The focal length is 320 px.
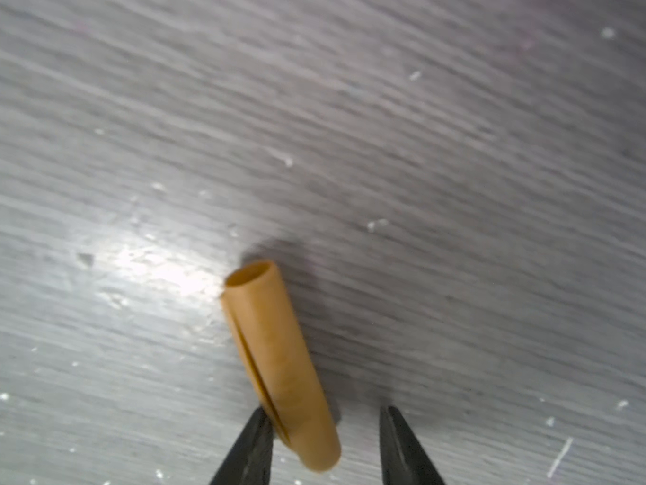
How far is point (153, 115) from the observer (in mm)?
70

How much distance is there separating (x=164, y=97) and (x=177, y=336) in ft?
0.19

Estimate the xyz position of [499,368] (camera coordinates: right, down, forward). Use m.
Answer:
(0.051, 0.034, 0.090)

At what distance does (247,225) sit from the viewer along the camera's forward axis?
77 mm

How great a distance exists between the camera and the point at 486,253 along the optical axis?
0.260 feet

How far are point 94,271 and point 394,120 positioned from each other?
0.08 meters

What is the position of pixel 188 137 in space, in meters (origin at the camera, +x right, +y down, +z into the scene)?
(-0.030, -0.022, 0.071)

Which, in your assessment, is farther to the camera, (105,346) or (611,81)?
(105,346)

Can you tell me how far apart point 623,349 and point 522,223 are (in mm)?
50

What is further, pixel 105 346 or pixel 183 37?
pixel 105 346

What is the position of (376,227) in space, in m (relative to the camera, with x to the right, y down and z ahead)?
(0.013, -0.003, 0.077)

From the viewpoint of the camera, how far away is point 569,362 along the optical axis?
0.294 feet

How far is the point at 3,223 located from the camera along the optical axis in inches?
3.06

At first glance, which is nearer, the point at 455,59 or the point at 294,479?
the point at 455,59

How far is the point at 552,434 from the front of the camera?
3.87 inches

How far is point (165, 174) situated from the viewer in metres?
0.07

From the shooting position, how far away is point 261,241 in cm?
7.9

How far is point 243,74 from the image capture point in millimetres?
67

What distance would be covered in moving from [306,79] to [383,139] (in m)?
0.02

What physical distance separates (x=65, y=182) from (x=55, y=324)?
0.04 metres
